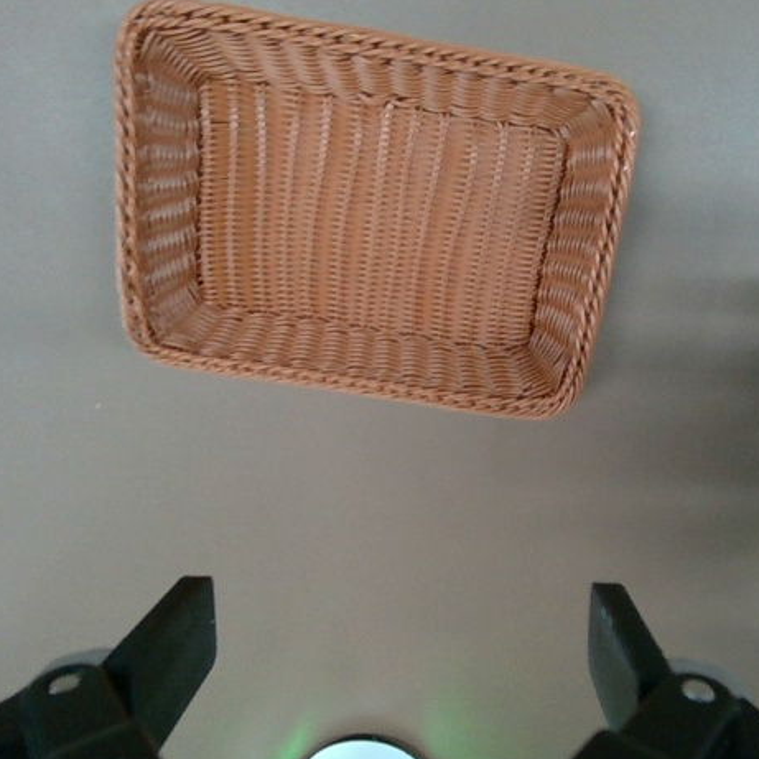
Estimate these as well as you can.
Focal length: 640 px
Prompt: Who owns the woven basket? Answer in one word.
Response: Unknown

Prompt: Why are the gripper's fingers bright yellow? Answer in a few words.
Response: They're black, not yellow.

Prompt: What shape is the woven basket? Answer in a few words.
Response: Rectangular with rounded corners

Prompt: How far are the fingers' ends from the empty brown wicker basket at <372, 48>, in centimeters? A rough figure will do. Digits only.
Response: 37

